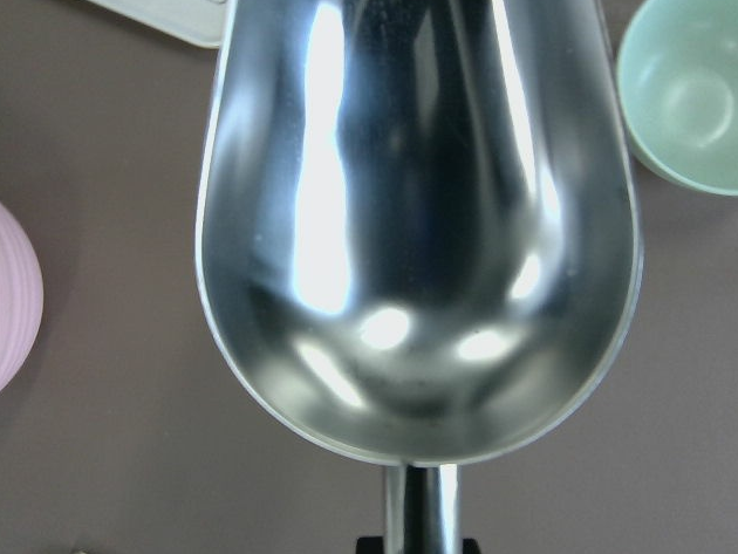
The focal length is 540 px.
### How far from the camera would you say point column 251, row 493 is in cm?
approx. 40.1 cm

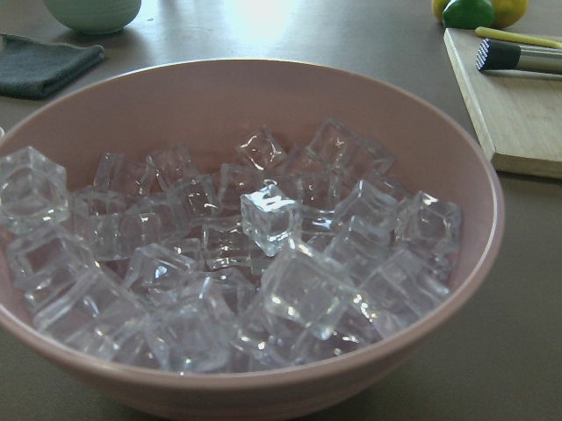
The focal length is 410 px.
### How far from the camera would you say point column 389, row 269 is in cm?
approx. 15.1 cm

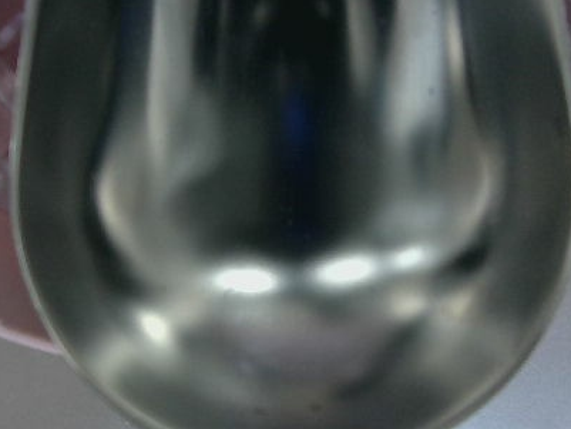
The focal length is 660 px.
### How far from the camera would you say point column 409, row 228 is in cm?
approx. 12.4 cm

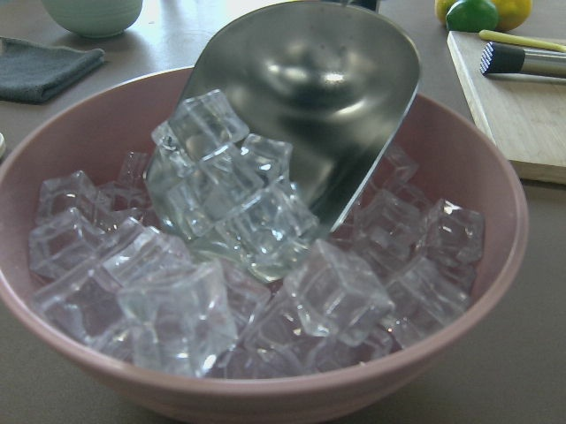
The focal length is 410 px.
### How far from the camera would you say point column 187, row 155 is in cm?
approx. 16.8 cm

